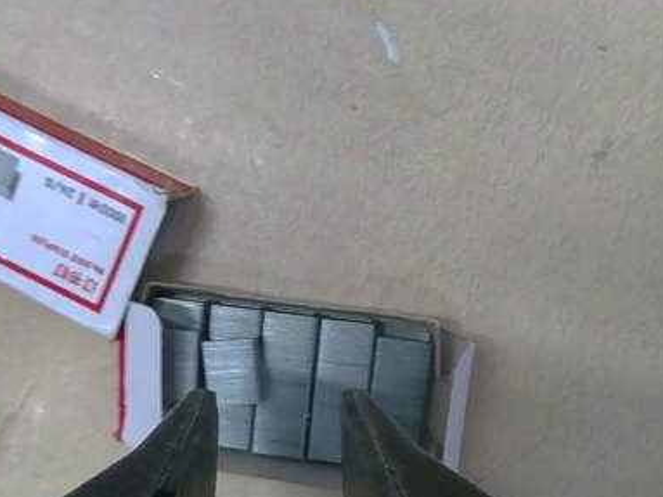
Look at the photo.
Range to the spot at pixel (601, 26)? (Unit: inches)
6.7 inches.

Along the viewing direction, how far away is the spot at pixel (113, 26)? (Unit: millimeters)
180 millimeters.

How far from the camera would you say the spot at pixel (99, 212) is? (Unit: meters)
0.167 meters.

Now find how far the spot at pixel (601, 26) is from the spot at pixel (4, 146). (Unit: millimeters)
134 millimeters.

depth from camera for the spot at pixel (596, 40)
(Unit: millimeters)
171 millimeters.

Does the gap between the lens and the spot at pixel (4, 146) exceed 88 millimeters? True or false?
True.

